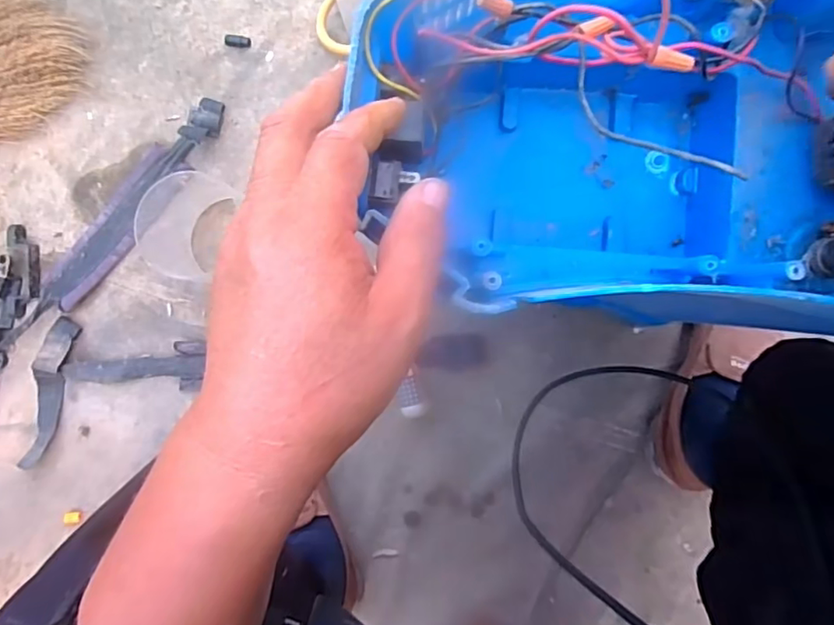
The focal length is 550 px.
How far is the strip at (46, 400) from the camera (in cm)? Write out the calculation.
Endpoints: (64, 314), (28, 469)
Real span ~ 20.9 cm
Span in pixels = sqrt((64 - 28)**2 + (469 - 314)**2) = 159 px
Distance = focal length * real span / span in pixels = 550 * 20.9 / 159 = 72.3 cm
